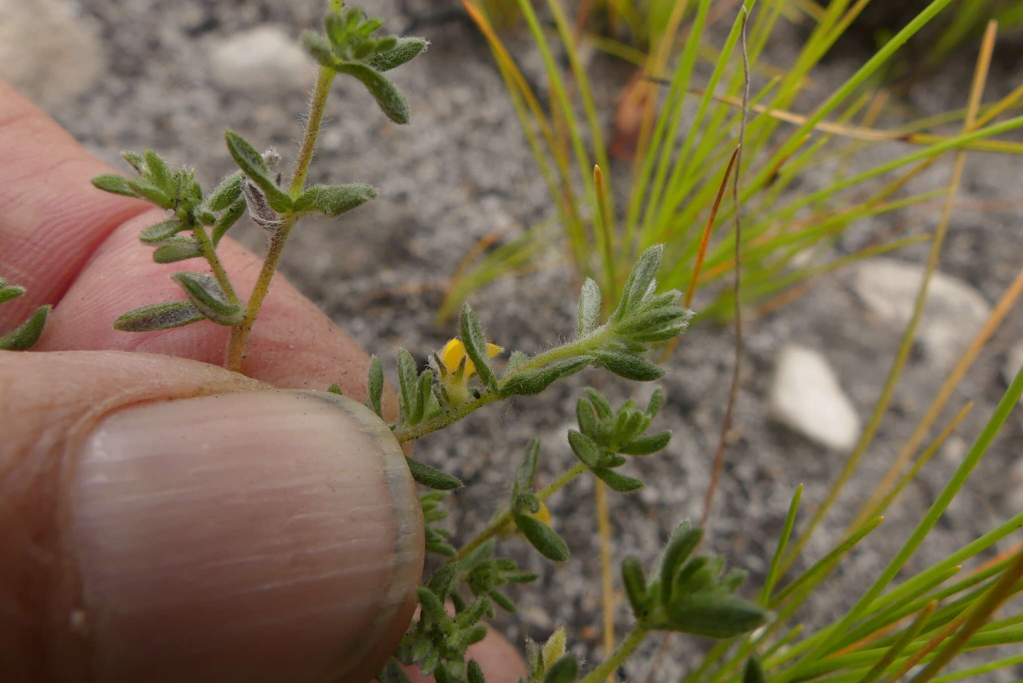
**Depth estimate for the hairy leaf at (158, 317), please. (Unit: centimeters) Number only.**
5.5

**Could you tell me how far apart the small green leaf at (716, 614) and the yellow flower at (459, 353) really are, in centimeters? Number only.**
2.2

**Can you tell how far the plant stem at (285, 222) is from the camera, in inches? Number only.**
2.1

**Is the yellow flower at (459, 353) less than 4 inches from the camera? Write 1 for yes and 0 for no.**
1

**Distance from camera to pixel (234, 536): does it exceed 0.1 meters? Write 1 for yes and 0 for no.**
0

